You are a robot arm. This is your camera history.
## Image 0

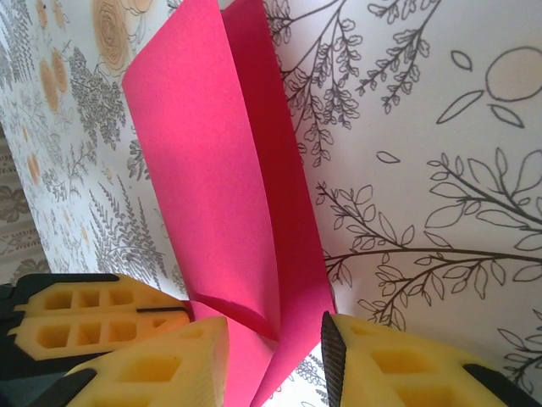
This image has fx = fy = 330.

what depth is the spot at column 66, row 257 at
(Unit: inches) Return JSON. {"result_in": 16.4}
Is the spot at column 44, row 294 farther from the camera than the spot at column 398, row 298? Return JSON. {"result": true}
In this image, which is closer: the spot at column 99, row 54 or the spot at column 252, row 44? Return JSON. {"result": "spot at column 252, row 44"}
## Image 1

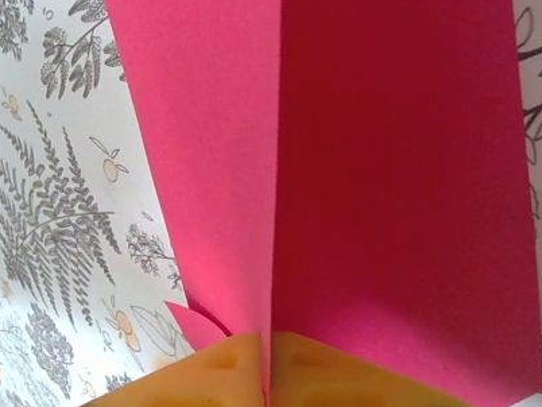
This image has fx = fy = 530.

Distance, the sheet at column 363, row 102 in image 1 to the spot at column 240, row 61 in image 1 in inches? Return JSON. {"result_in": 1.3}
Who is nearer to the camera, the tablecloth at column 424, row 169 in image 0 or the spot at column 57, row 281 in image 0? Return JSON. {"result": "tablecloth at column 424, row 169 in image 0"}
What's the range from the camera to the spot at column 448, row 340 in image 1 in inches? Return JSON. {"result_in": 3.8}
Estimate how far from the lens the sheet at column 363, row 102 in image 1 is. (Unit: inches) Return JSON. {"result_in": 3.5}
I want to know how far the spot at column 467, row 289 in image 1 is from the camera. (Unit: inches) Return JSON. {"result_in": 3.6}
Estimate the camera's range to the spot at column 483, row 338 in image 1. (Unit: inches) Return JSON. {"result_in": 3.7}
